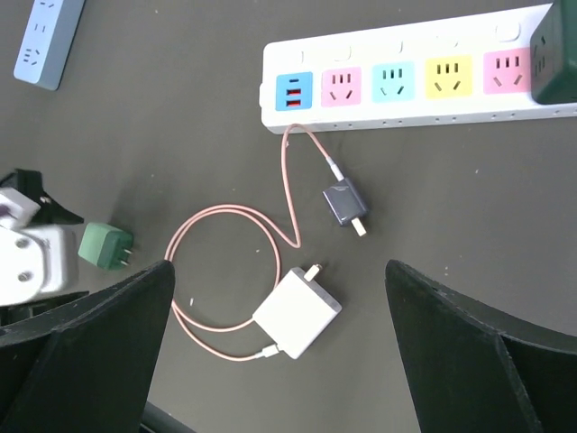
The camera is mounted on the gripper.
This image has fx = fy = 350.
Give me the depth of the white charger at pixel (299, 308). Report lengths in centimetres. 29.7 centimetres
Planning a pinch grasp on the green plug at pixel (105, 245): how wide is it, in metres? 0.052 metres
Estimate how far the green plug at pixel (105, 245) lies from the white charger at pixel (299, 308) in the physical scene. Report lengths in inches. 8.6 inches
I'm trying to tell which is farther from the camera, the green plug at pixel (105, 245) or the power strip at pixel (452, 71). the green plug
